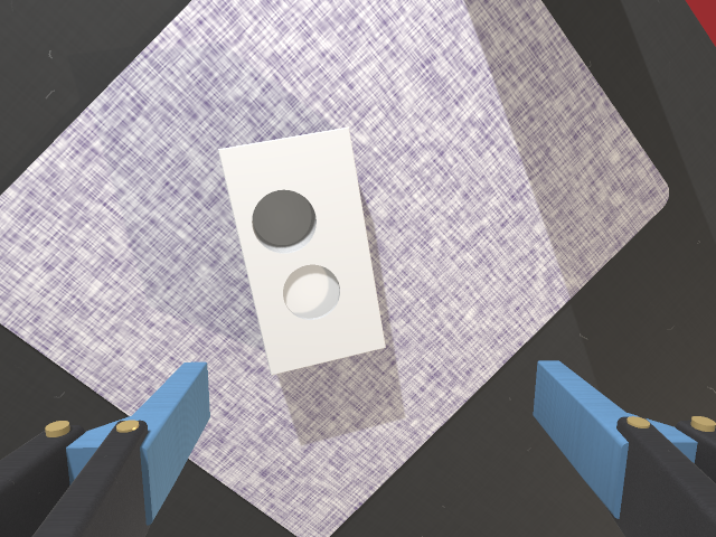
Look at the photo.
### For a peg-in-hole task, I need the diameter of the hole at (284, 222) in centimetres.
3.6

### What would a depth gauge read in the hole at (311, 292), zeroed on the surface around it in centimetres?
0.3

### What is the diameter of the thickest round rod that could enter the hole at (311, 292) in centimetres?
3.4

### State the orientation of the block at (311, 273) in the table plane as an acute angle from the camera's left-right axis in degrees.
80

